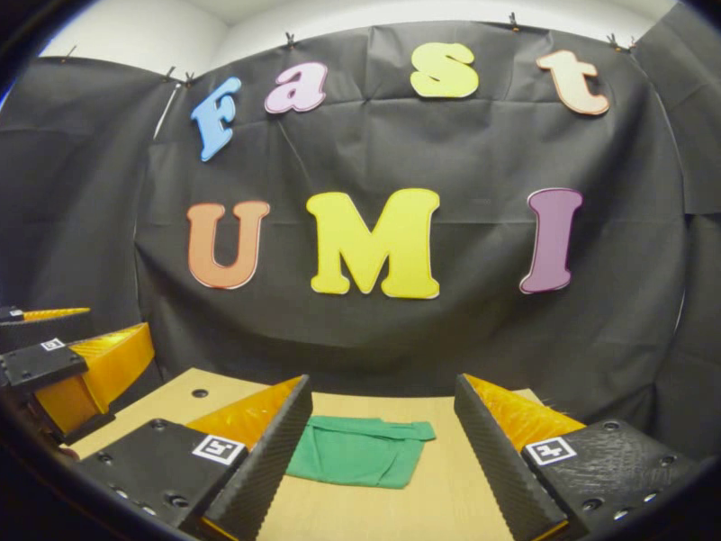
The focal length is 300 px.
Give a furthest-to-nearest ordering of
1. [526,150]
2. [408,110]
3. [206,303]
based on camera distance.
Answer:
[206,303]
[408,110]
[526,150]

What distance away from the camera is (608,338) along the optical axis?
0.59 metres

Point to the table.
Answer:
(383, 528)

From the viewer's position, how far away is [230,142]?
2.724ft

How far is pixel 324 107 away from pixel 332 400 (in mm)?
998

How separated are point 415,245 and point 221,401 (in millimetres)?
738

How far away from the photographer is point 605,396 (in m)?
0.56

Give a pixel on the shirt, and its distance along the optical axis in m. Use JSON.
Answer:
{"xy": [357, 455], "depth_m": 0.501}

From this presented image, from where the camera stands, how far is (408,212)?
71.7 cm

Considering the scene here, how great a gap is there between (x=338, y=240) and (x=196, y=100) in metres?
1.01

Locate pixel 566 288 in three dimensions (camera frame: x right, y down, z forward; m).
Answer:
(0.554, 0.063, 0.633)

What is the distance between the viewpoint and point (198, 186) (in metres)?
0.85

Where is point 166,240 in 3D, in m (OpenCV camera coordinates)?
(-0.693, -0.108, 0.851)

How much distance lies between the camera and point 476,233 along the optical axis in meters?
0.68

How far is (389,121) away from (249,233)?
0.56m

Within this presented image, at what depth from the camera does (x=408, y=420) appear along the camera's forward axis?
648 mm

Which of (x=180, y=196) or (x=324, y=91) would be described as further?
(x=180, y=196)

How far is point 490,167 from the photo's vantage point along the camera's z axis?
2.179 ft

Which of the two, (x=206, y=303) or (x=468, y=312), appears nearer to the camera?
(x=468, y=312)
